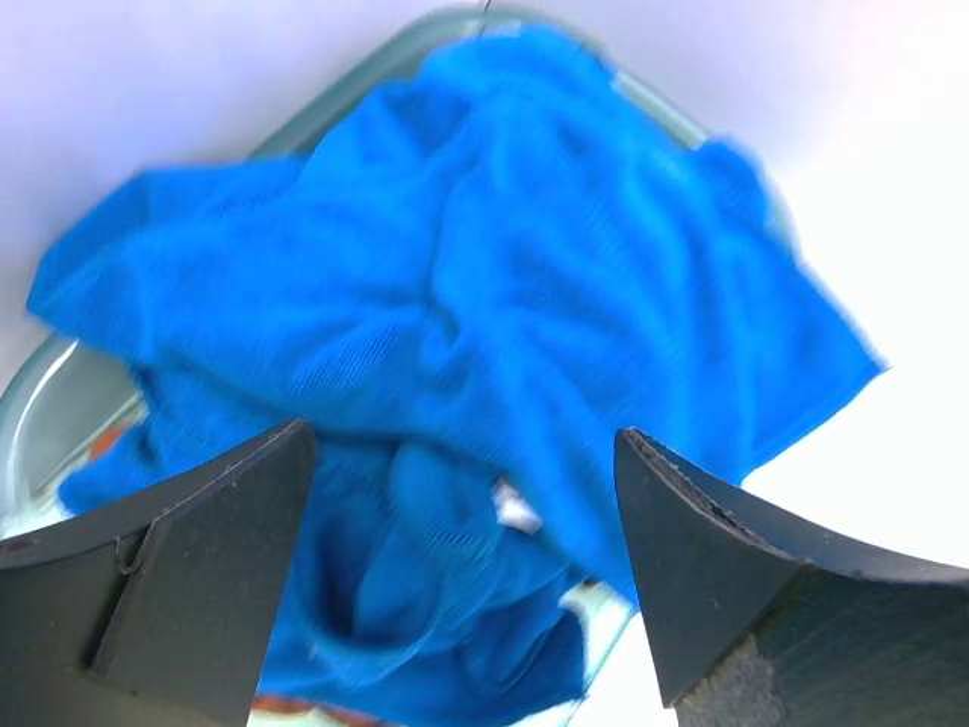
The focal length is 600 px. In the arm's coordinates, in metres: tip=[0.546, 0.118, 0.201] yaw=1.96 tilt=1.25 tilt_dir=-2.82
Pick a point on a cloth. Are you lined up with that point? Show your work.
Cloth: pixel (495, 276)
Spot straight below the gripper: (441, 466)
Error right in the image ≈ 0.015 m
Error up in the image ≈ 0.064 m
Image right, in the arm's axes = (cos(yaw), sin(yaw)) = (cos(1.96), sin(1.96)) = (-0.379, 0.925)
Image up, in the arm's axes = (-sin(yaw), cos(yaw)) = (-0.925, -0.379)
Move = error right × image right + error up × image up = 0.015 × (-0.379, 0.925) + 0.064 × (-0.925, -0.379) = (-0.065, -0.010) m
New position = tip + move = (0.546, 0.118) + (-0.065, -0.010) = (0.481, 0.108) m
Distance to move = √((-0.065)² + (-0.010)²) = 0.066 m
Lined up (within 0.02 m)? 0.066 ≥ 0.02, so no
